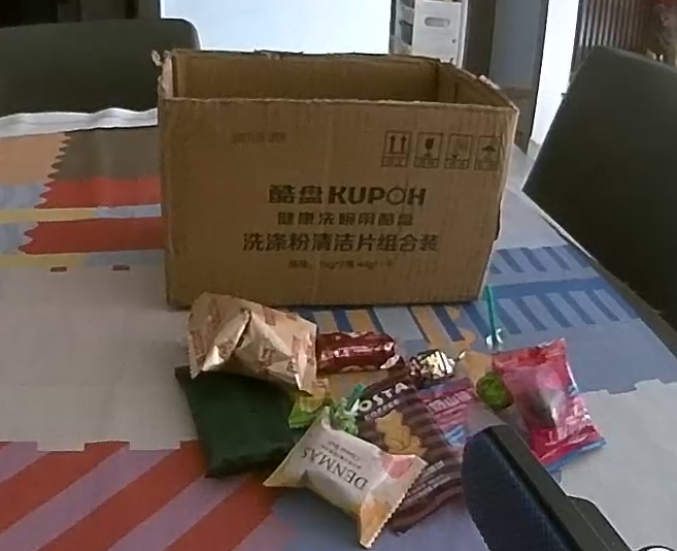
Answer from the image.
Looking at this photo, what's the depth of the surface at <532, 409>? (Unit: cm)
Its depth is about 34.8 centimetres.

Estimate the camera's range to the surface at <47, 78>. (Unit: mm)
I'd estimate 874 millimetres.

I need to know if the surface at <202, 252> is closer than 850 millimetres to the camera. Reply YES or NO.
YES

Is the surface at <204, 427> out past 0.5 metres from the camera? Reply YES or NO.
NO

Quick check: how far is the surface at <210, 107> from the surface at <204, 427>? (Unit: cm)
That's roughly 18.3 centimetres.

